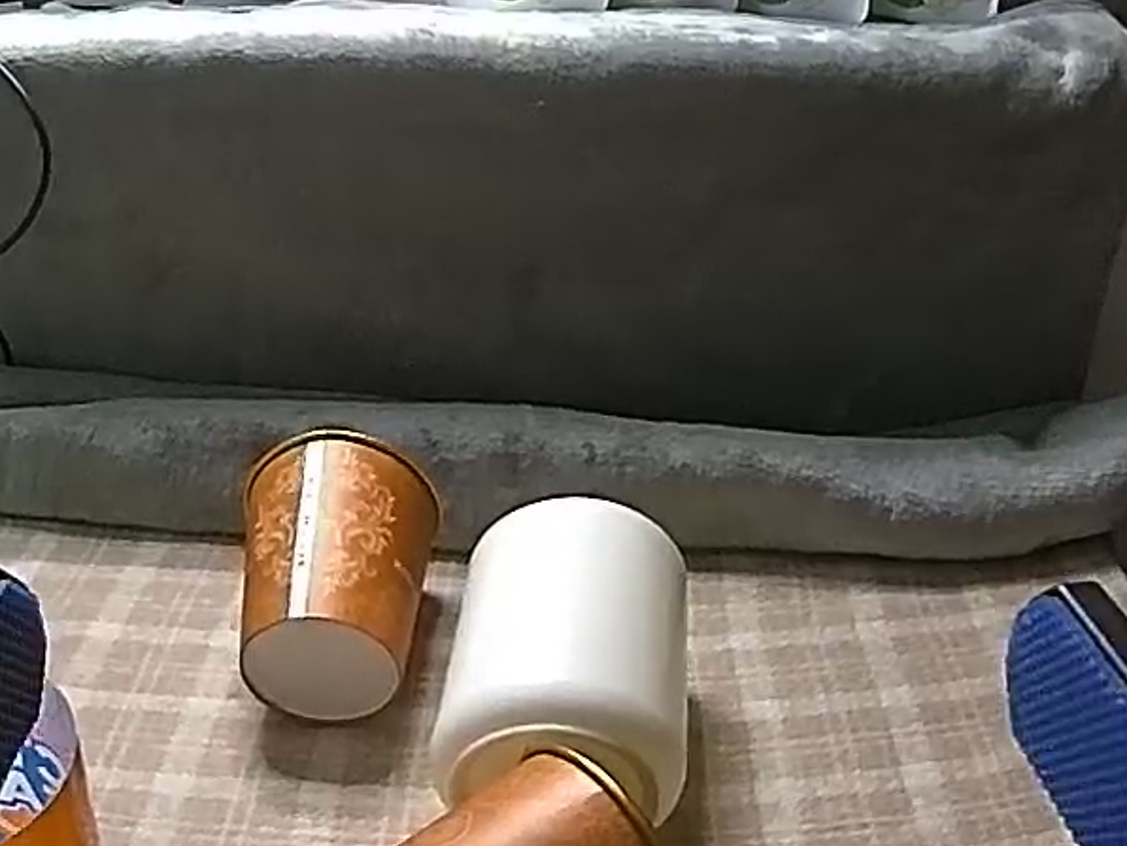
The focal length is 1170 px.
Split the photo with one vertical cut so the orange patterned cup at [338, 512] and the white cup at [569, 648] land in different parts: is the orange patterned cup at [338, 512] in the left or right part?

Left

If you cropped inward from the right edge of this photo, which would be cut off first, the white cup at [569, 648] or the orange patterned cup at [338, 512]?

The white cup

